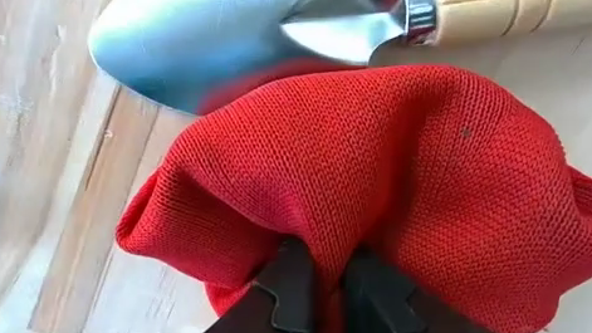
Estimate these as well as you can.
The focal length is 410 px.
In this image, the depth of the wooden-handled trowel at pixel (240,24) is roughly 91 millimeters.
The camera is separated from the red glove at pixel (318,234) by 87 millimeters.
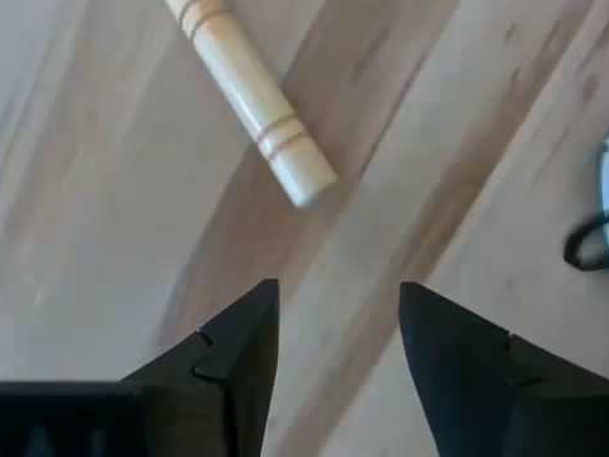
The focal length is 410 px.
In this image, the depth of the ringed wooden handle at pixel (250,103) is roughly 139 millimeters.
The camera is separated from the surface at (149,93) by 158 millimeters.
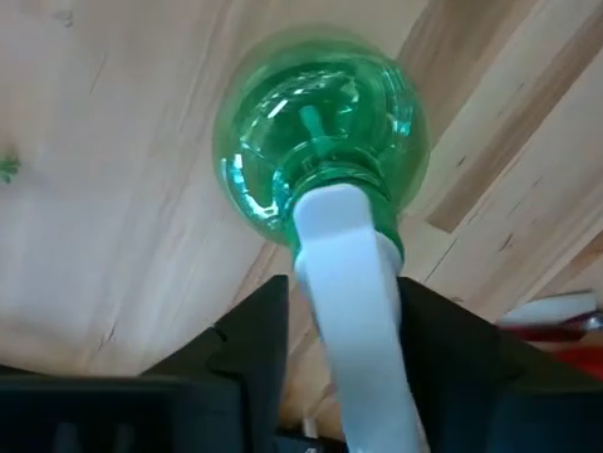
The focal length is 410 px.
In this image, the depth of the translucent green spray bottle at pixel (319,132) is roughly 111 millimeters.
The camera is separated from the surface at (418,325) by 86 millimeters.
